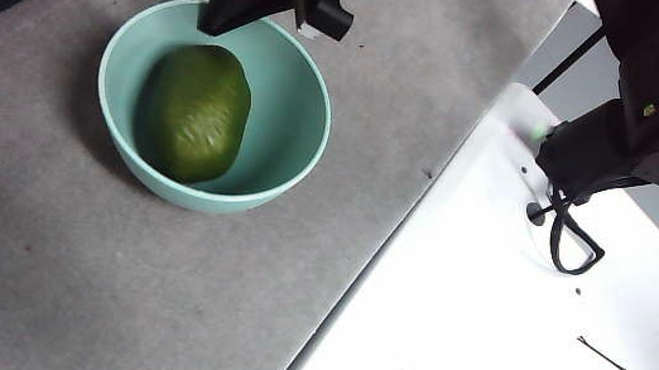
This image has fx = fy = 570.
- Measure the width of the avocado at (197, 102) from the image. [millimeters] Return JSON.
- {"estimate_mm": 60}
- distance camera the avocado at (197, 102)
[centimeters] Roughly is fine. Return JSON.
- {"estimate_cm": 30}
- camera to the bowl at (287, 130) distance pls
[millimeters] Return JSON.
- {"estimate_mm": 340}
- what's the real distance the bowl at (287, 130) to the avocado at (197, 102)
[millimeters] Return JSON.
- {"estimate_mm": 65}
